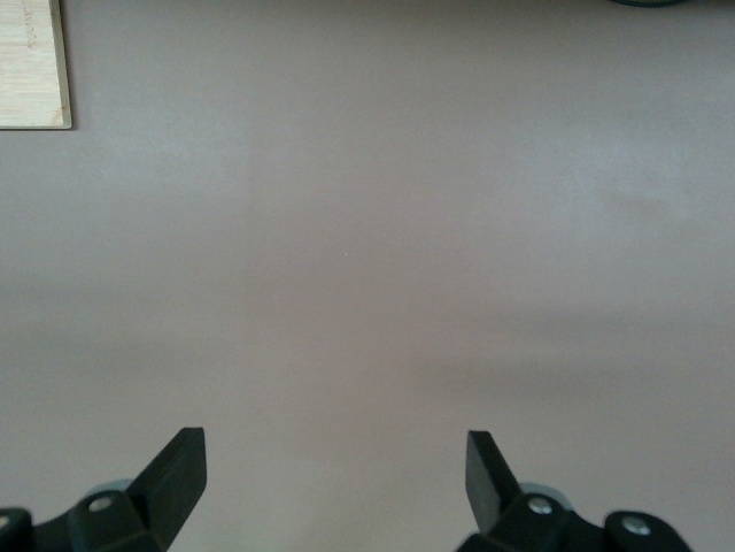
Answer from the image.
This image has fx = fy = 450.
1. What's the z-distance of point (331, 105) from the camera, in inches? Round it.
22 in
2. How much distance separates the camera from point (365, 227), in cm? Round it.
58 cm
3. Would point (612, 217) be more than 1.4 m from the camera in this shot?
no
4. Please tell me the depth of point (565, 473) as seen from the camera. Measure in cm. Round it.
64 cm
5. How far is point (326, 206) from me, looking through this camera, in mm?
570 mm
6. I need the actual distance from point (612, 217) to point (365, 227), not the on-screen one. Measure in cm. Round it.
32 cm
